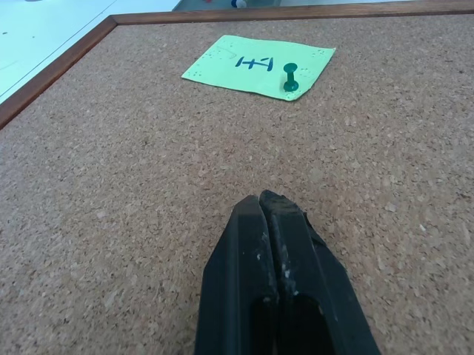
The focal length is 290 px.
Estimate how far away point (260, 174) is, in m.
0.117
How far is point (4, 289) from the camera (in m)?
0.101
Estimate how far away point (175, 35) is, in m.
0.216
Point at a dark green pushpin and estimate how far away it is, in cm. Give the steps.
Pixel: (290, 86)
Endpoints: (291, 63), (291, 91)
Span in the image = 91 − 63 = 28 px
Real span ≈ 1.4 cm
Distance from the camera = focal length × real span / span in the image = 290 × 1.4 / 28 = 14.5 cm
